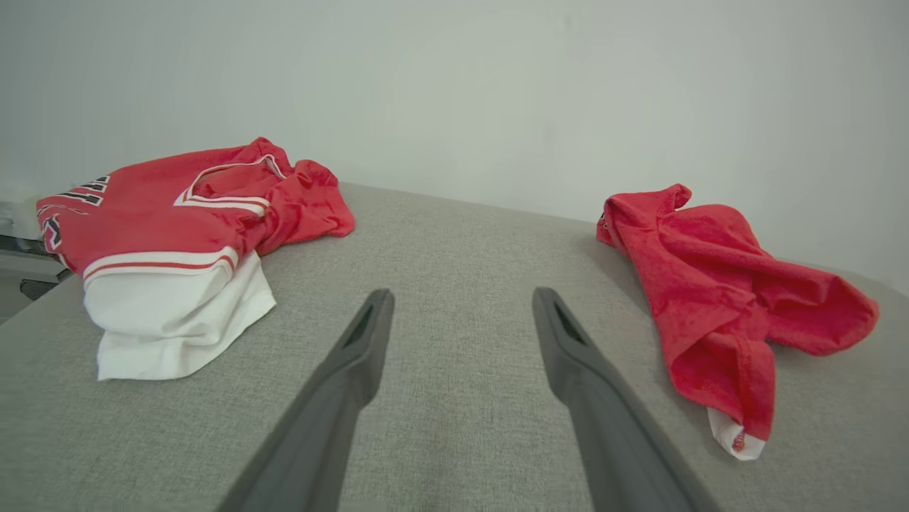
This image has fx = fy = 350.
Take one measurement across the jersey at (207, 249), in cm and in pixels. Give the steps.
Actual span ≈ 23.0 cm
Endpoints: (83, 299), (342, 196)
Span in pixels = √((342 − 83)² + (299 − 196)²) = 279 px
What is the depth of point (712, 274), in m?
0.280
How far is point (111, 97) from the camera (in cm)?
57.8
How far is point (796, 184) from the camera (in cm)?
63.2
